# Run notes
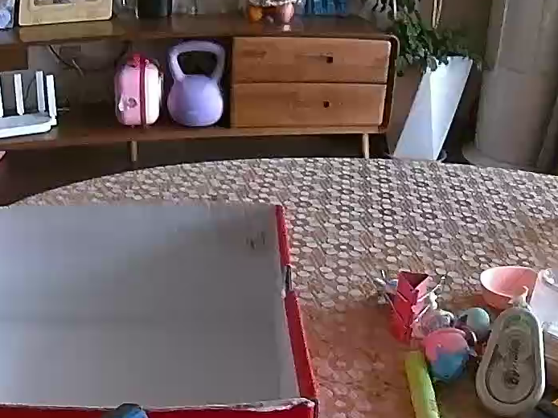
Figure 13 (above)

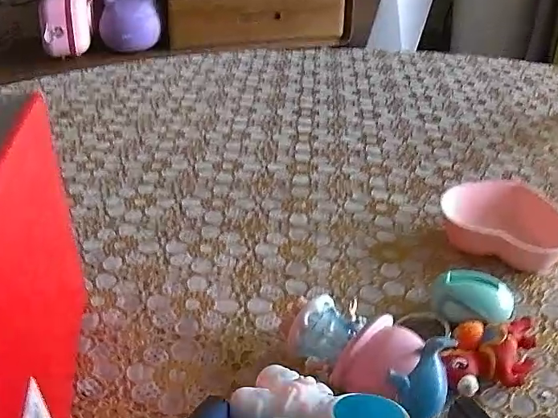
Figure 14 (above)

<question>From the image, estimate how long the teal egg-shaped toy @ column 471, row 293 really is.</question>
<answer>4.0 cm.</answer>
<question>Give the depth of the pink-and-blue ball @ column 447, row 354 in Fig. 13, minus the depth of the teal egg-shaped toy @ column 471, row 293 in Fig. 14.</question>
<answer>17.5 cm.</answer>
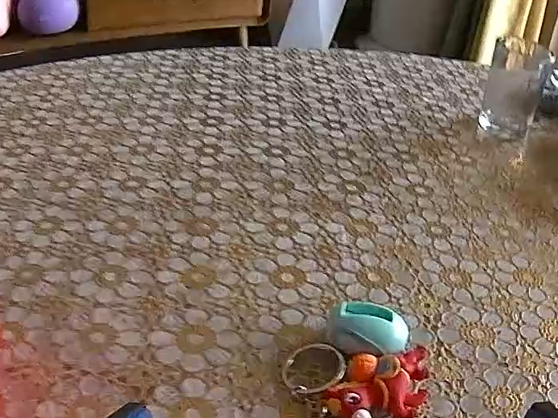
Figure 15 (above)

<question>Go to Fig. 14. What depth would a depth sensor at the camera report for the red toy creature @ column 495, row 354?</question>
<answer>24.8 cm.</answer>
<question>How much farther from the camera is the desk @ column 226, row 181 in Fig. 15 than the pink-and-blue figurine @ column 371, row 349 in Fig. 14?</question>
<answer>16.8 cm.</answer>
